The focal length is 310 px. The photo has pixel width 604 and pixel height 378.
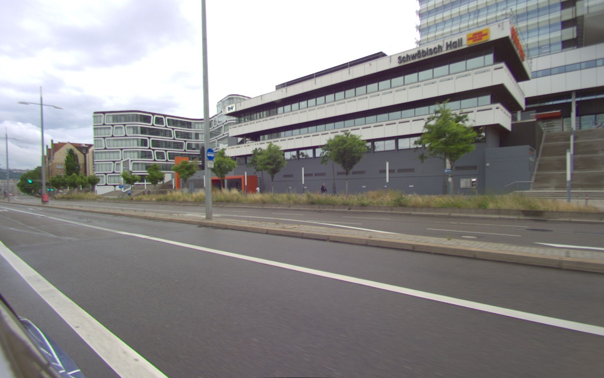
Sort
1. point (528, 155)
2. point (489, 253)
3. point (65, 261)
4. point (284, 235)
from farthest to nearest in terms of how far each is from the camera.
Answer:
1. point (528, 155)
2. point (284, 235)
3. point (65, 261)
4. point (489, 253)

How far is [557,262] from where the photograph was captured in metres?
5.69

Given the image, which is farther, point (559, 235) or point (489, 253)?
point (559, 235)

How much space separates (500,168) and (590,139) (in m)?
17.4

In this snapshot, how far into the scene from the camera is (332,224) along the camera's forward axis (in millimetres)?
15900

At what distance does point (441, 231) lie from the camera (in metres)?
12.2

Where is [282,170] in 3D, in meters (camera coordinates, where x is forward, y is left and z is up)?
(32.27, 1.57, 1.69)

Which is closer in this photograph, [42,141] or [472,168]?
[472,168]

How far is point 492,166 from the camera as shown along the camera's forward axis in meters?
33.8

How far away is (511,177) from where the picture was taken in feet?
107

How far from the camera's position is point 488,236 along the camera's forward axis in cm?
1025

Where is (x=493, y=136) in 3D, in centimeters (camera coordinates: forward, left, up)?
(3720, -2321, 594)

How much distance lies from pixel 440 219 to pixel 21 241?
19.4 m

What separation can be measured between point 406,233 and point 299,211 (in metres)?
14.4

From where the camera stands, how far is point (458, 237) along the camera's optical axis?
10586 mm

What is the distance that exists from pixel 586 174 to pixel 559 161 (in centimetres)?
527

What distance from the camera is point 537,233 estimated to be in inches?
441

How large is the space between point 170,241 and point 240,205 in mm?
20297

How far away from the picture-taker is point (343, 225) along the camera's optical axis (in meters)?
15.0

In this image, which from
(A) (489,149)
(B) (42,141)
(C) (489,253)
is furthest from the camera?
(B) (42,141)

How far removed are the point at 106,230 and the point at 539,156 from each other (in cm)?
4690

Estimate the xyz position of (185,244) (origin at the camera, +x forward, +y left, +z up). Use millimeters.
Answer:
(10077, 3604, -1765)

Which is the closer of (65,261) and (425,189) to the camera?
(65,261)
